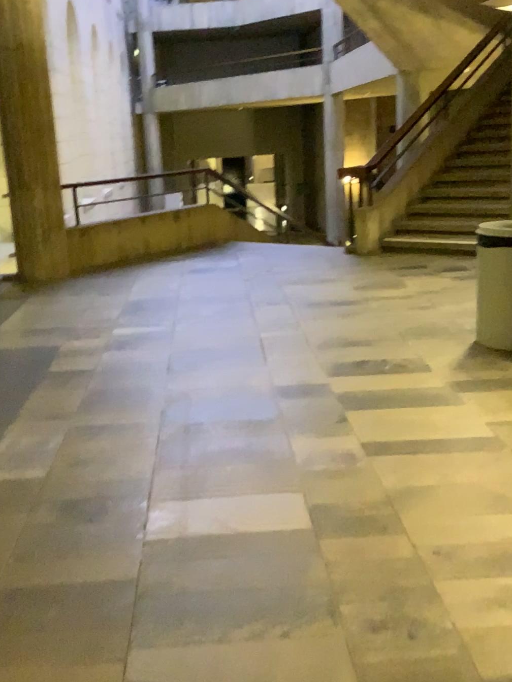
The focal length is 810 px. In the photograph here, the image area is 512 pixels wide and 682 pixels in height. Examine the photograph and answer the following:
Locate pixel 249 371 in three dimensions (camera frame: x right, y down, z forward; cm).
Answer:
(-4, 18, 466)

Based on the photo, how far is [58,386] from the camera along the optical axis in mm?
4526

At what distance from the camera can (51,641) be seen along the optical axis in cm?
230

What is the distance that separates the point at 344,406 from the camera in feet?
13.4

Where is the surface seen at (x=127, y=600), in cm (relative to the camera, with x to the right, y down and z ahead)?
(-39, 79, 249)

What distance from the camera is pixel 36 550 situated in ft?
9.17

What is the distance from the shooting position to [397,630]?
2.30 metres

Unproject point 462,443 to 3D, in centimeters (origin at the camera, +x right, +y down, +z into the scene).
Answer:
(89, 44, 357)

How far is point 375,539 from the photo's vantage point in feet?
9.19

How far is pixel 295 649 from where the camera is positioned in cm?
224

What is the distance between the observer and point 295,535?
2.85 metres

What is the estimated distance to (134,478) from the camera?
3.34 meters
